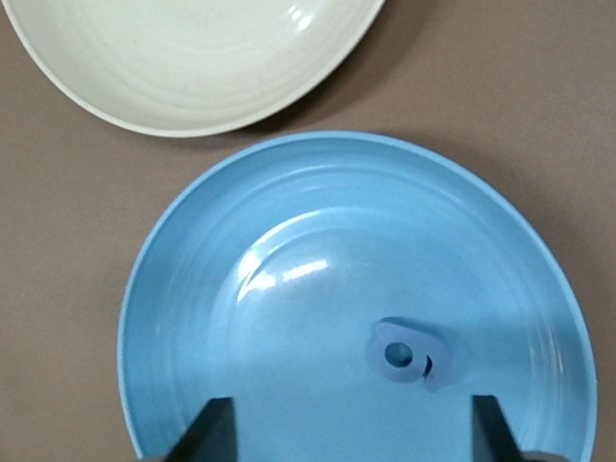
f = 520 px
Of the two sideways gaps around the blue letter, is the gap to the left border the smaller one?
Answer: No.
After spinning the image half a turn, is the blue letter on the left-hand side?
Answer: Yes.
